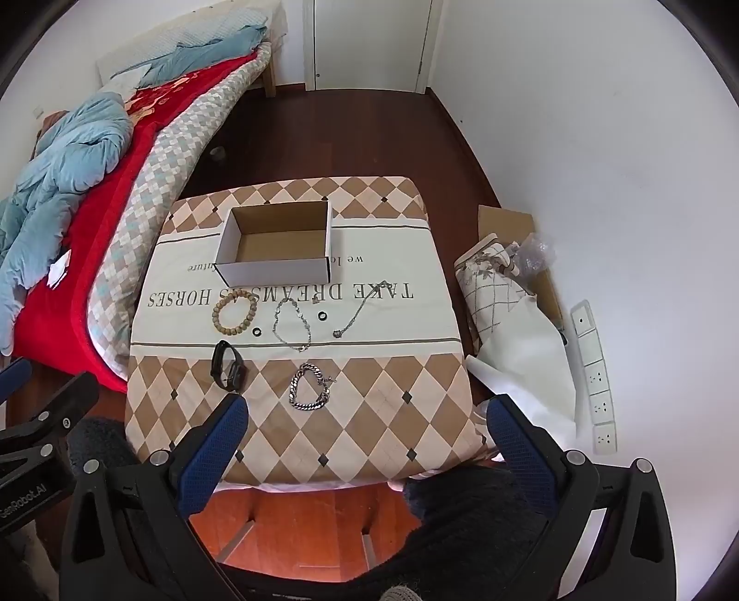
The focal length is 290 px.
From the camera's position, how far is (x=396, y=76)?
163.1cm

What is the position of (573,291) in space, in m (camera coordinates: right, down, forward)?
(0.634, -0.070, 0.708)

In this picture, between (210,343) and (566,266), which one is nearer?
(210,343)

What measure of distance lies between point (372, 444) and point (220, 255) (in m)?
0.361

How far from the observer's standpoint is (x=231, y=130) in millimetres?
1408

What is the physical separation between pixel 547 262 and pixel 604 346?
0.342 m

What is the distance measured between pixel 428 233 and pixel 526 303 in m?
0.466

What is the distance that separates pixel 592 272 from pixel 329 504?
3.298 feet

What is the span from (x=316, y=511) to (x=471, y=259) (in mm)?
873

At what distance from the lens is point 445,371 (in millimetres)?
414

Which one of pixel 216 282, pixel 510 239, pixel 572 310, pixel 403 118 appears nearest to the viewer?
pixel 216 282

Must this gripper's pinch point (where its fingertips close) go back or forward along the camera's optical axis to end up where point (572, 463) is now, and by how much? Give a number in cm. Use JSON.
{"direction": "back", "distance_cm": 7.1}

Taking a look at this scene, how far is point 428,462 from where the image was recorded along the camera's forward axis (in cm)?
35.7

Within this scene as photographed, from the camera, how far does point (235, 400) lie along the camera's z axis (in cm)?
9.7

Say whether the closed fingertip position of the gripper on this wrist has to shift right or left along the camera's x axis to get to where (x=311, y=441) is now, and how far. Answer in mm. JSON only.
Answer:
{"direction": "left", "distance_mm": 78}

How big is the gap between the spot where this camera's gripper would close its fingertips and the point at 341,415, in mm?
271

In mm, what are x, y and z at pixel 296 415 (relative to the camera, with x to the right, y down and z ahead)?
(-100, 141, 371)

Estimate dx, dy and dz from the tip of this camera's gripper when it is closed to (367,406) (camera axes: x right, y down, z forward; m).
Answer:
(-0.002, 0.092, 0.256)

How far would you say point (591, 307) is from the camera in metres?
0.634

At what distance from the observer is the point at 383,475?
34.7 cm

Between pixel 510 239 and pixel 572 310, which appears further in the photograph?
pixel 510 239

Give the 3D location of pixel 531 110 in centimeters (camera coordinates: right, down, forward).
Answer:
(62.0, -77.2, 73.7)

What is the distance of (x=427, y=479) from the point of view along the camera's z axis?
379mm

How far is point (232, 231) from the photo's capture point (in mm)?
444

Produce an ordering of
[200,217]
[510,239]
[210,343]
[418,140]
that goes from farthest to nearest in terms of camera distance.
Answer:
[418,140]
[510,239]
[200,217]
[210,343]

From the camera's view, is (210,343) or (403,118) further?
(403,118)

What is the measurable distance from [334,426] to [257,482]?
0.142 meters
